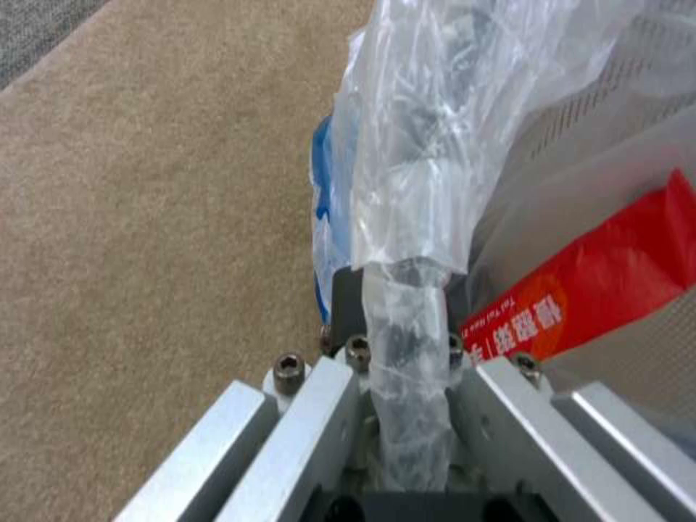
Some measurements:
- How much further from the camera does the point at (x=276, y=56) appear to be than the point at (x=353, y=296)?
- The point at (x=276, y=56) is farther by 30.0 centimetres.
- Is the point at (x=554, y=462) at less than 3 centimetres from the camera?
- no
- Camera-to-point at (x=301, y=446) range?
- 7.1 centimetres, roughly.
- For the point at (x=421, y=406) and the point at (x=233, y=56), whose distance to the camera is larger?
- I think the point at (x=233, y=56).
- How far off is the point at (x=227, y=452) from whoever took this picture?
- About 7.0 centimetres.
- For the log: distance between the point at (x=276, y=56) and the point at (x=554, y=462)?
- Straight line: 43.4 centimetres.
